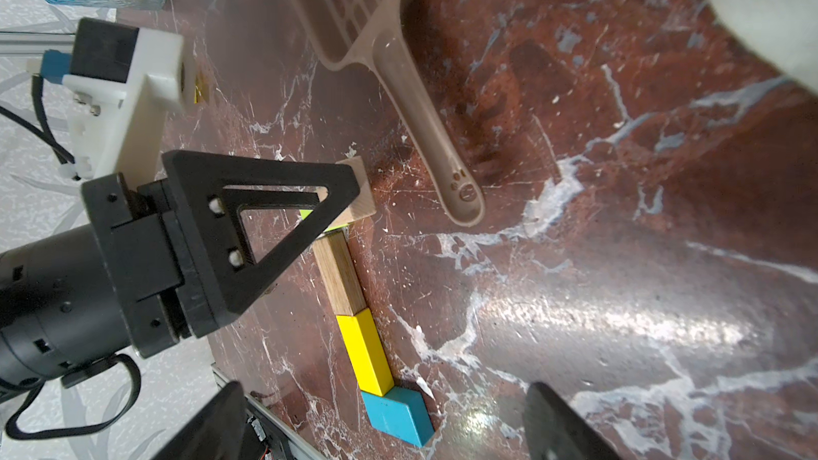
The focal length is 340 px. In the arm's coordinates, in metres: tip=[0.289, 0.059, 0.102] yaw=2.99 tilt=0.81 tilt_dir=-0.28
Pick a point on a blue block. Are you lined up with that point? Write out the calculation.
Blue block: at (399, 415)
Going straight down, the gripper lands at: (538, 261)
Gap right in the image: about -0.070 m
Gap up in the image: about -0.144 m
Image right, in the arm's axes = (cos(yaw), sin(yaw)) = (cos(2.99), sin(2.99)) = (-0.989, 0.151)
Image up, in the arm's axes = (-sin(yaw), cos(yaw)) = (-0.151, -0.989)
Move = gap right * image right + gap up * image up = -0.070 * (-0.989, 0.151) + (-0.144) * (-0.151, -0.989) = (0.091, 0.132) m
Goal = tip + move = (0.289, 0.059) + (0.091, 0.132) = (0.380, 0.191) m
Distance to move = sqrt(0.091^2 + 0.132^2) = 0.160 m
Lined up (within 0.02 m)? 0.160 >= 0.02, so no
